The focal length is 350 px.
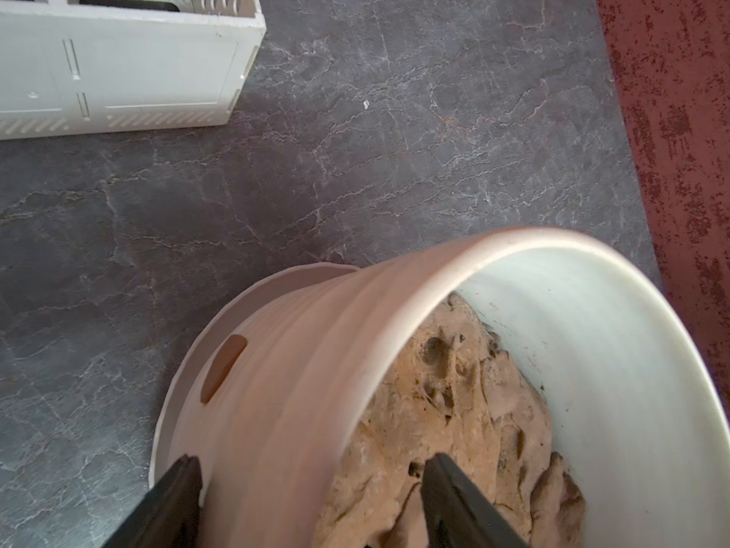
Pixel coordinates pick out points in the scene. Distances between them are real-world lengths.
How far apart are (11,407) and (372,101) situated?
1.021 ft

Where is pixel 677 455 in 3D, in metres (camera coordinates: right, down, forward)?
(0.126, 0.070, 0.167)

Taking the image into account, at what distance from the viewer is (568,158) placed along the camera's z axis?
472 millimetres

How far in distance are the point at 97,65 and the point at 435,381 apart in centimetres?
20.1

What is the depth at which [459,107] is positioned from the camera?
37.0cm

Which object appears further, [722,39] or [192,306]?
[722,39]

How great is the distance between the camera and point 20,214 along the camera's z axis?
0.161 meters

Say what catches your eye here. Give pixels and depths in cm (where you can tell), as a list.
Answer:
- bench (30, 285): 16.1 cm
- dried mud (464, 411): 16.7 cm
- ceramic pot (303, 351)

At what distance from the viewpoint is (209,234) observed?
0.217 meters

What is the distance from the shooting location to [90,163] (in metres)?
0.182

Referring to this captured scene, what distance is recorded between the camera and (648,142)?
606mm

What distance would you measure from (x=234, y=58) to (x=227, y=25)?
0.024 m

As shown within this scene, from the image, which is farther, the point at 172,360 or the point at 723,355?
the point at 723,355

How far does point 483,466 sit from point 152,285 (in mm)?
194

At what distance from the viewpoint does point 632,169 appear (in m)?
0.558

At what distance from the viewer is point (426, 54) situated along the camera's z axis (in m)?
0.352

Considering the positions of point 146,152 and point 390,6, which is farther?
point 390,6

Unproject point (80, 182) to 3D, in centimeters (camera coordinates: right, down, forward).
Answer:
(-16.2, -4.9, 17.9)
